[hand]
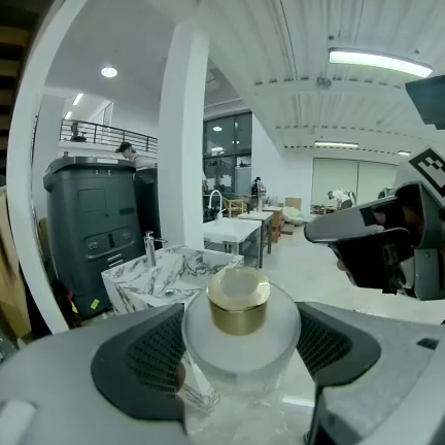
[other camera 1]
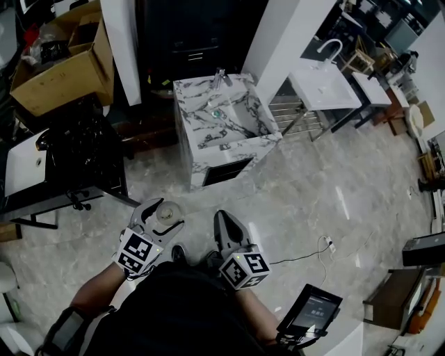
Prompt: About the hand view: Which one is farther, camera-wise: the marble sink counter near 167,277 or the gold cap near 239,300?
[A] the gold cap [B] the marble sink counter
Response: B

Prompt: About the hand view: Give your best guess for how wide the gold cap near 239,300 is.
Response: 1.1 inches.

